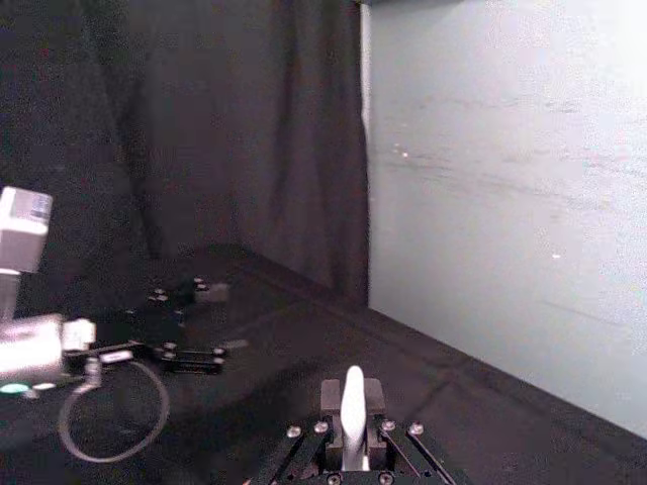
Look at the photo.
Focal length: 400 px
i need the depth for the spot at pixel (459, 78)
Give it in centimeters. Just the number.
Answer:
71.7
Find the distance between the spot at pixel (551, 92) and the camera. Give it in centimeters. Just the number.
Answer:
61.9
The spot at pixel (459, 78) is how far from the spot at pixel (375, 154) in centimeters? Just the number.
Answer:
25.0
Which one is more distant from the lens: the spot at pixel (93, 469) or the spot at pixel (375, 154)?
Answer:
spot at pixel (375, 154)
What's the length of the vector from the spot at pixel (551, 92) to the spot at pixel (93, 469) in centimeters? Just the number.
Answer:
77.1
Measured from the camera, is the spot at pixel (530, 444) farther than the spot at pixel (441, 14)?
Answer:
Nope
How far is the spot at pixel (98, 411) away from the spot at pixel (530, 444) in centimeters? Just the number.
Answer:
45.3
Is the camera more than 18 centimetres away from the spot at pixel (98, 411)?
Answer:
Yep
